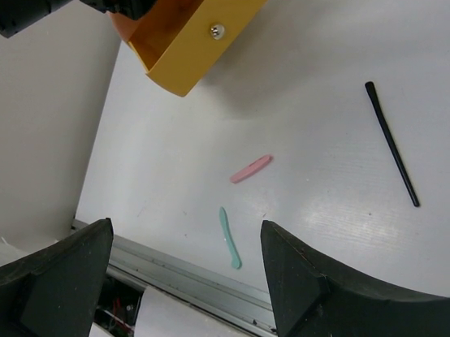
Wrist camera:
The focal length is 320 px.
Would the black stick seen at (371,89) need to be moved right to sit directly in line with the unmoving gripper? (yes/no)
no
Along the horizontal axis, is the gripper to the left of the yellow drawer seen at (178,41)? (yes/no)
no
Is a 0.6 m forward movement of the gripper going to undershoot the yellow drawer seen at (178,41) with the fingertips? (yes/no)
no
